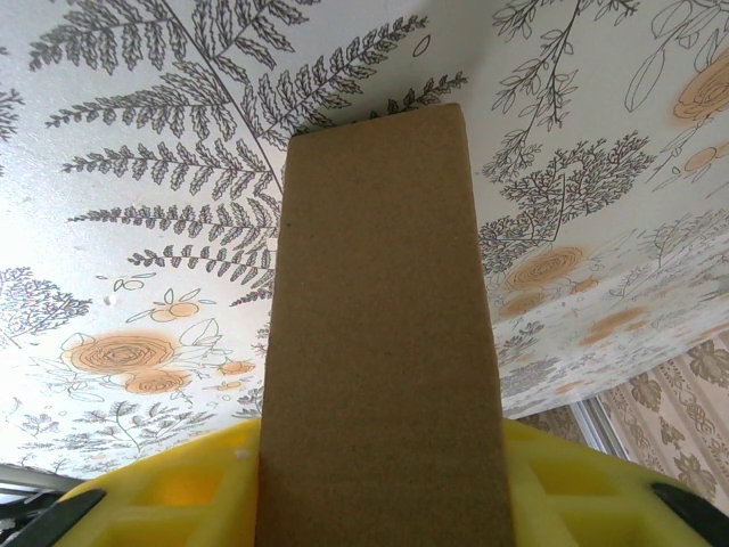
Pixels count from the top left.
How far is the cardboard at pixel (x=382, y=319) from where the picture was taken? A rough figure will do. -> ~8 cm
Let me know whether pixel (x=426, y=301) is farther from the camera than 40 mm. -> yes
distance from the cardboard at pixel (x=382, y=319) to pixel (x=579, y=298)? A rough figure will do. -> ~23 cm
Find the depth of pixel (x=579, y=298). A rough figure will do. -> ~27 cm
